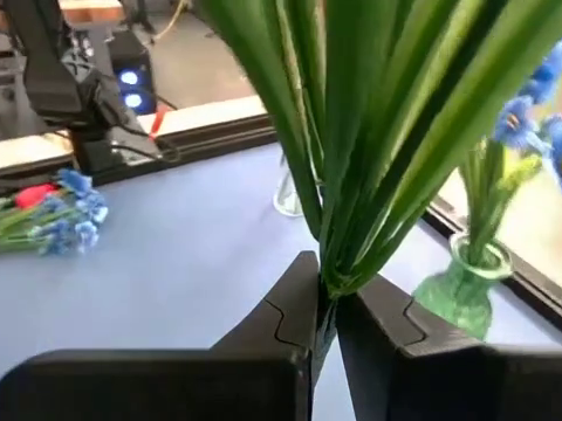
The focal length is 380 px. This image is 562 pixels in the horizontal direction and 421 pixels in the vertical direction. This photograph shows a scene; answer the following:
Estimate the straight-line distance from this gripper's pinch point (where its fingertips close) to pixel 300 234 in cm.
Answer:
38.7

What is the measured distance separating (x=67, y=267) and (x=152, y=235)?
0.098 m

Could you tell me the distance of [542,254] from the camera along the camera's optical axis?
1.704 meters

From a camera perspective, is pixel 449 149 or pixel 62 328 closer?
pixel 449 149

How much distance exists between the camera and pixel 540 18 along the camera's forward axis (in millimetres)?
55

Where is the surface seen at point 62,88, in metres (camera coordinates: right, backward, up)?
(-0.251, -0.443, 0.141)

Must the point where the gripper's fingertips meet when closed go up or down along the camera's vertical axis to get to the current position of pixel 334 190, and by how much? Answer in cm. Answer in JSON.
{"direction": "up", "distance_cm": 2.1}

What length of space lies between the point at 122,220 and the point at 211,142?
20.8cm

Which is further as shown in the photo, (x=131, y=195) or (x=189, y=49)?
(x=189, y=49)

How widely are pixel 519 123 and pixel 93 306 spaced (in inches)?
15.89

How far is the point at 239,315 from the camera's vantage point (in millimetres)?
397

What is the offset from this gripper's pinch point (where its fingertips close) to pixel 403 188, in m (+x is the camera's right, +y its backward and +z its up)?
(0.008, 0.039, 0.021)

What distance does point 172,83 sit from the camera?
2.878 meters

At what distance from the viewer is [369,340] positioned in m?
0.073

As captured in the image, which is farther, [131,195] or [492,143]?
[131,195]

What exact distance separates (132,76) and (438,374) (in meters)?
2.191

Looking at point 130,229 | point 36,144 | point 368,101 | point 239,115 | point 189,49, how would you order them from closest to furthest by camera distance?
point 368,101 < point 130,229 < point 36,144 < point 239,115 < point 189,49

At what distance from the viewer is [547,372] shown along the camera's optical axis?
33mm

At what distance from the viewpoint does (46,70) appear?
1.416 feet

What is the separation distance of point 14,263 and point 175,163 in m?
0.248

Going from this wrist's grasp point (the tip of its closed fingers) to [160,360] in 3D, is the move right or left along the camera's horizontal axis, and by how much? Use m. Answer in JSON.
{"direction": "left", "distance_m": 0.026}

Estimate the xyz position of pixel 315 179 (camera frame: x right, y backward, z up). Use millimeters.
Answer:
(7, -75, 6)

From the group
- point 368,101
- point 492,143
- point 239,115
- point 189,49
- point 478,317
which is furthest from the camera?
point 189,49

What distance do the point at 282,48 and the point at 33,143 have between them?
0.682 m

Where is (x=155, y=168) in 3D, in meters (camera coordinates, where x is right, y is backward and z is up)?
(-0.190, -0.582, 0.063)

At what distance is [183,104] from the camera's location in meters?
2.613

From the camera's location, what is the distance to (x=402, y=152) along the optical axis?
0.216 feet
